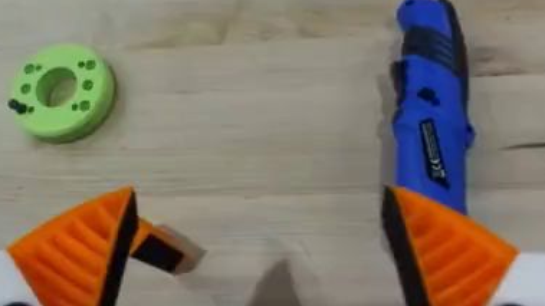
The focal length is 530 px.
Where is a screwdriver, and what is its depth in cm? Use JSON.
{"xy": [433, 104], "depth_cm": 36.7}
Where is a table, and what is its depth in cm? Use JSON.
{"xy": [259, 88], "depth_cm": 43.8}
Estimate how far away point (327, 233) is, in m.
0.391
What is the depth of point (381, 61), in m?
0.427
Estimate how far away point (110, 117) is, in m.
0.453
